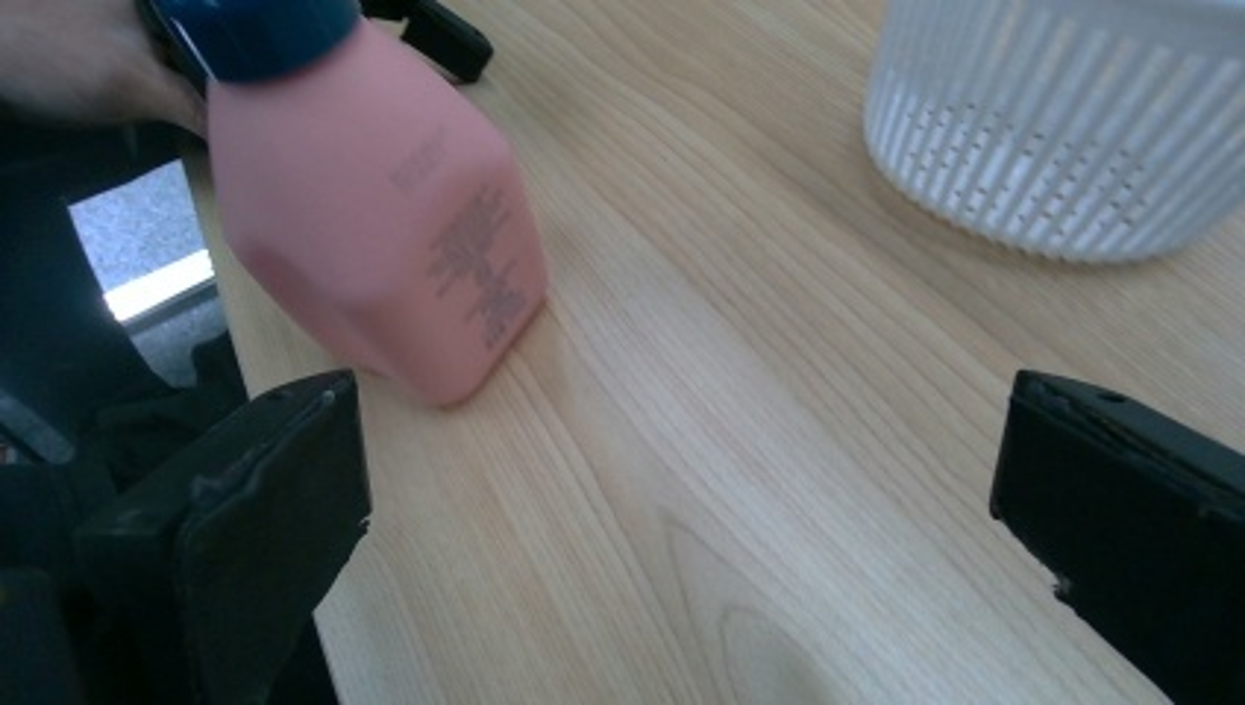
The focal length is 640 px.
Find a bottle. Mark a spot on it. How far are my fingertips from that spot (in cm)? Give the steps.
Where the fingertips would meet: at (671, 389), depth ~ 11.2 cm
Bottle: at (377, 224), depth ~ 15.2 cm
Forward = object depth - fingertip depth = 15.2 - 11.2 = 4.0 cm
Right of the fingertips ~ -6.7 cm
Down from the fingertips ~ -3.7 cm
Straight-line distance = sqrt(forward**2 + right**2 + down**2) = sqrt(4.0**2 + (-6.7)**2 + (-3.7)**2) = 8.6 cm
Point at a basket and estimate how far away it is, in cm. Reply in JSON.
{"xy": [1055, 107], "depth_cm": 17.4}
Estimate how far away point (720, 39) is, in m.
0.319
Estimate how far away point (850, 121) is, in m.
0.273
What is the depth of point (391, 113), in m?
0.147
